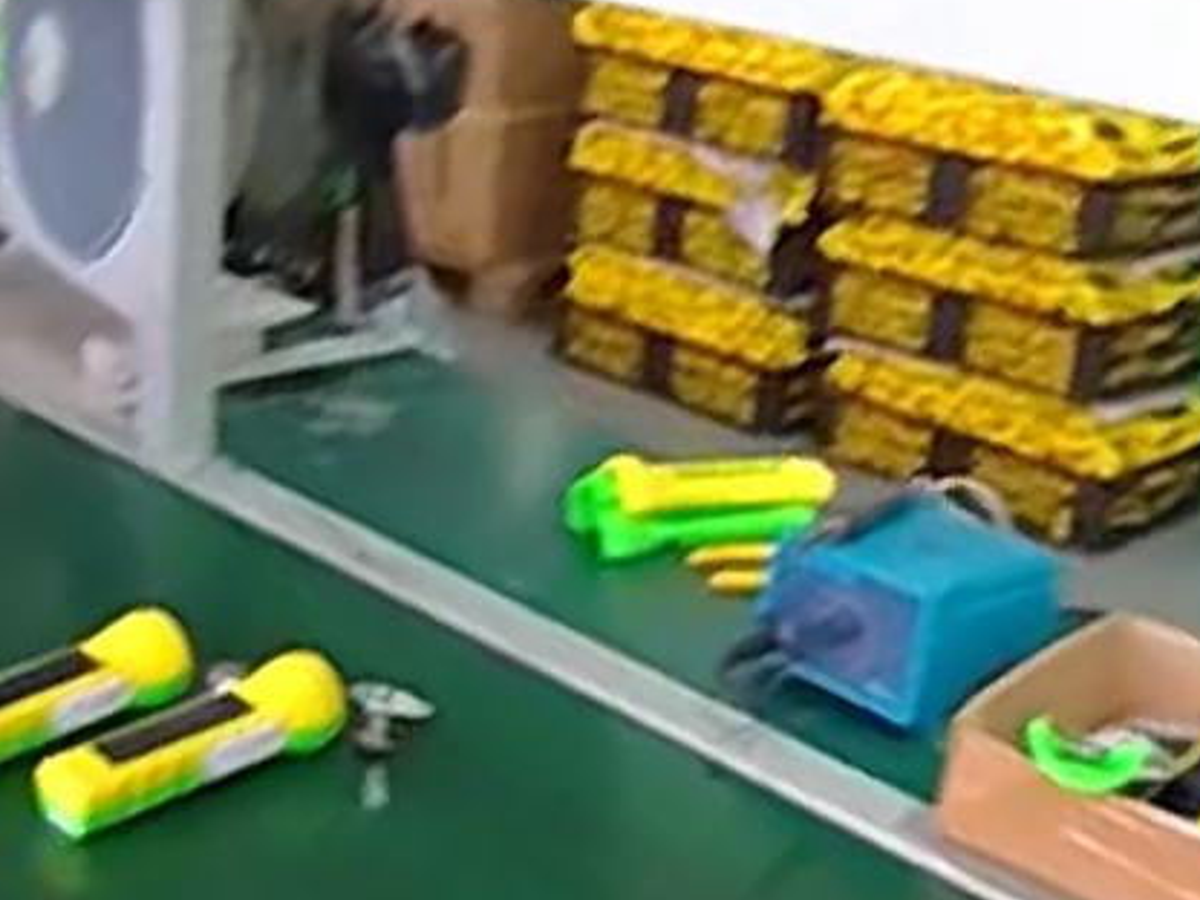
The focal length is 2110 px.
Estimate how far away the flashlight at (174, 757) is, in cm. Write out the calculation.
Edges: (44, 816), (346, 683)
Physical size ≈ 17.2 cm
Size in pixels = √((346 − 44)² + (816 − 683)²) = 330 px
Depth = focal length × physical size / size in pixels = 2110 × 17.2 / 330 = 110.0 cm
